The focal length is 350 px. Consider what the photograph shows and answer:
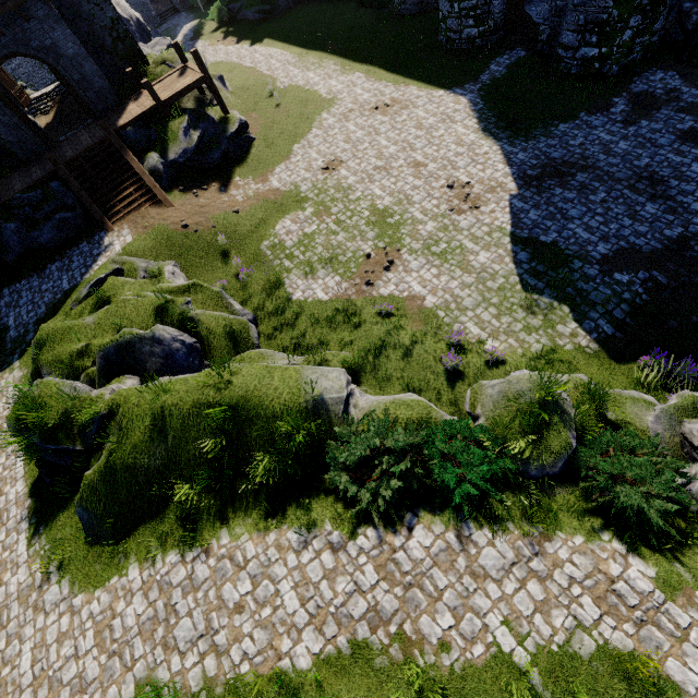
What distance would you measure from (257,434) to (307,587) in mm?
3331

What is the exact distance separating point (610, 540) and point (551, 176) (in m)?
13.8

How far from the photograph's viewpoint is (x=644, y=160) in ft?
45.8

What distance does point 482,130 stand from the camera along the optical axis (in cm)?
1712

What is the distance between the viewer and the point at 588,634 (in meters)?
6.09

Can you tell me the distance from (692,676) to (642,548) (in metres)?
1.79

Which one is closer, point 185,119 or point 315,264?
point 315,264

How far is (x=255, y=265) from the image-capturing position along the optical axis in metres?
16.3

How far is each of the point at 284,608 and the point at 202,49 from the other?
45.7 metres

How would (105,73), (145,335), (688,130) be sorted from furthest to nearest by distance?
(105,73), (688,130), (145,335)

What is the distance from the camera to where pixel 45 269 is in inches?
670

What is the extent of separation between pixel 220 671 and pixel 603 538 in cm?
766

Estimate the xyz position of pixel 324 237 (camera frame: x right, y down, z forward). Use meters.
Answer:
(-1.13, -5.13, 16.02)

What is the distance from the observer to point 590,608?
6.25 metres

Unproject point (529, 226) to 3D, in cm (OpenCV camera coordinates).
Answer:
(691, -470, 1336)

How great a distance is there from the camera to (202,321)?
1275cm

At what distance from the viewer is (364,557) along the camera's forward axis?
709 cm

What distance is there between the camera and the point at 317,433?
8383 millimetres

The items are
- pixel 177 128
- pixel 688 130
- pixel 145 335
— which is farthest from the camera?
pixel 177 128

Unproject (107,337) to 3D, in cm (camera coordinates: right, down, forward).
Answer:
(-861, -41, 1245)

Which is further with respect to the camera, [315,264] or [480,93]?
[480,93]

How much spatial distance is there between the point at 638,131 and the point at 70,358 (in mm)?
24144

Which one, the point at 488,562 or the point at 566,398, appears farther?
the point at 566,398
